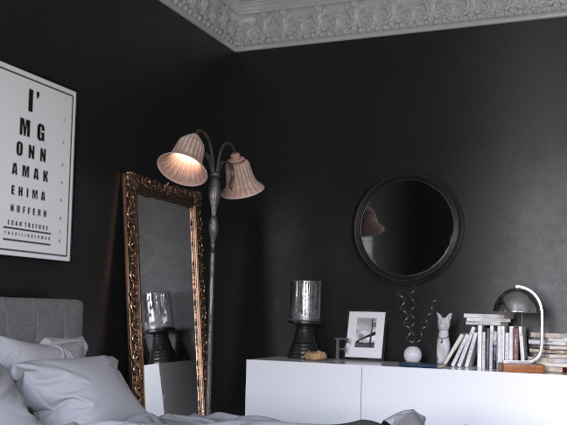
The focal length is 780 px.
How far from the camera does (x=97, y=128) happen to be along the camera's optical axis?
5.21 meters

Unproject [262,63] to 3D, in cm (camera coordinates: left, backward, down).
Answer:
(18, -688, -129)

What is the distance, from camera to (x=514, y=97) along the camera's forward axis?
19.5 feet

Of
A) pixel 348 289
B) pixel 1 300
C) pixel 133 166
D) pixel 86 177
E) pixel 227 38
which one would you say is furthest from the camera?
pixel 227 38

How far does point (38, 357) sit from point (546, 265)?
362 cm

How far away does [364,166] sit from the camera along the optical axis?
6365 mm

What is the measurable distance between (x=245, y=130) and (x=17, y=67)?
8.61 feet

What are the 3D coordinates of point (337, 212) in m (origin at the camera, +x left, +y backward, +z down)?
(-0.45, -6.41, 0.00)

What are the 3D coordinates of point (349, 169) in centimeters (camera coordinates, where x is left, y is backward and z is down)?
(-55, -642, -35)

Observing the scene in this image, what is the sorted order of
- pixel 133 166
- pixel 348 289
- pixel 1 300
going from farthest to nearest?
pixel 348 289, pixel 133 166, pixel 1 300

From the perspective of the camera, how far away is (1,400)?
3.34 metres

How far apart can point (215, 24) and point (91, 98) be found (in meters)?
1.78

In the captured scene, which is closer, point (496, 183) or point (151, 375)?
point (151, 375)

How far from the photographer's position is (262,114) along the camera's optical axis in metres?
6.82

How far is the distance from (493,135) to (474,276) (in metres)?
1.10

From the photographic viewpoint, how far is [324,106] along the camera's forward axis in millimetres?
6584

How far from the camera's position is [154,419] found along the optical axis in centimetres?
360

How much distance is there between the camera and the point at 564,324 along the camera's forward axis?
18.2 ft

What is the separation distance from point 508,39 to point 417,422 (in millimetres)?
3582

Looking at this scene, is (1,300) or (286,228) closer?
(1,300)

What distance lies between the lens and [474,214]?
19.5ft

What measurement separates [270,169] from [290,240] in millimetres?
645
